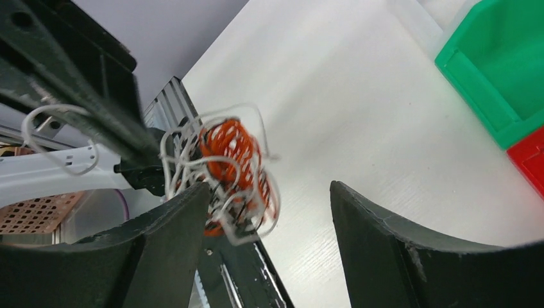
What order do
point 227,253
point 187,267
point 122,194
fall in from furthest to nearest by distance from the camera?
1. point 122,194
2. point 227,253
3. point 187,267

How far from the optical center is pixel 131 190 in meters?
0.62

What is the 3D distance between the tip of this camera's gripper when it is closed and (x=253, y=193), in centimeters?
3.8

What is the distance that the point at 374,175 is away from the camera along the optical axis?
33.5cm

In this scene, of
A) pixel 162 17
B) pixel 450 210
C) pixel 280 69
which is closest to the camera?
pixel 450 210

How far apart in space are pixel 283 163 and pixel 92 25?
29.6 centimetres

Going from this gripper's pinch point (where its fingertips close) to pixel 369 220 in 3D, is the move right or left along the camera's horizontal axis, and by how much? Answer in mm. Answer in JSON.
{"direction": "right", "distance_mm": 34}

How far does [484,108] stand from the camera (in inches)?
10.20

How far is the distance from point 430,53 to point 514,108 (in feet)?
0.33

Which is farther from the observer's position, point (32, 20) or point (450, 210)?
point (450, 210)

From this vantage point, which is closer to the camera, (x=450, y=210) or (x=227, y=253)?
(x=450, y=210)

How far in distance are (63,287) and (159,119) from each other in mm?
654

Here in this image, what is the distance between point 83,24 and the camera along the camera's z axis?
0.16 metres

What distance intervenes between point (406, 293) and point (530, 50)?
349 mm

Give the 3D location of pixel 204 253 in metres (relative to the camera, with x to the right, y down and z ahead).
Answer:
(-0.106, 0.157, 0.443)

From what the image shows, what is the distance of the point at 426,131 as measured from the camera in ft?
1.04

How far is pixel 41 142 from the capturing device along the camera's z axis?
620 millimetres

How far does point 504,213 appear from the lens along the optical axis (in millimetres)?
256

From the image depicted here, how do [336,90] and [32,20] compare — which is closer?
[32,20]

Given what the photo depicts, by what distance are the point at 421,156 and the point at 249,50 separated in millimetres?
377

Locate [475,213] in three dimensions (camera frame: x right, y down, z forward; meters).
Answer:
(0.200, 0.058, 0.268)

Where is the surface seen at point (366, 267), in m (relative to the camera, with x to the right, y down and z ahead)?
(0.032, 0.038, 0.092)

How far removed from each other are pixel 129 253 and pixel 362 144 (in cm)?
32.8

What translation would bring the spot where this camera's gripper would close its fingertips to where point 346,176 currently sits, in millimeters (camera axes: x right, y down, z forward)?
(98, 10, 206)

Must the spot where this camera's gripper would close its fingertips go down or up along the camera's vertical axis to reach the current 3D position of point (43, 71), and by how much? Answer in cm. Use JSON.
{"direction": "up", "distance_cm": 5.6}

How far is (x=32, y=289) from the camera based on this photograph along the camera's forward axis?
0.144 ft

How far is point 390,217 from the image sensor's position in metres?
0.09
